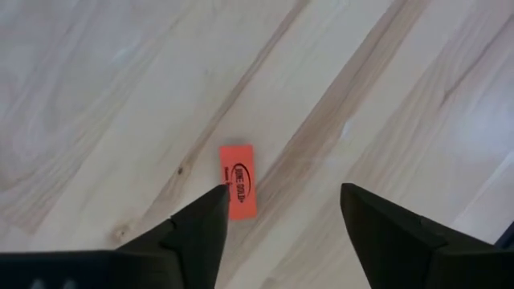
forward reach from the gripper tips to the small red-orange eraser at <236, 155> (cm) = 5.0
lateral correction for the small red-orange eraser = left
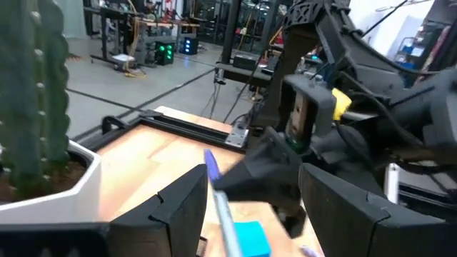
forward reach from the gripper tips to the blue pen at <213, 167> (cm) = 11.4
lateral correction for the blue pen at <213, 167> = left
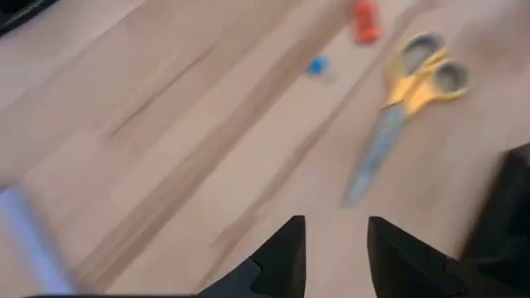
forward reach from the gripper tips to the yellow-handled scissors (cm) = 21.5
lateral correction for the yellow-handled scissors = right
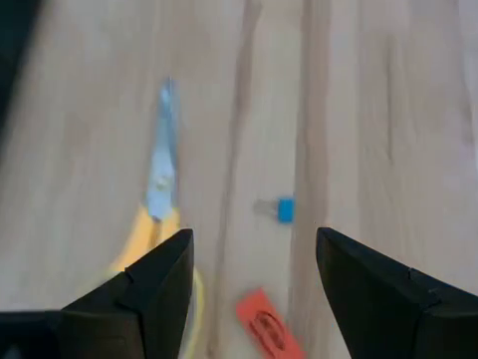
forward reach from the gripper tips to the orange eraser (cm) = 5.4
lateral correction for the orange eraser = right
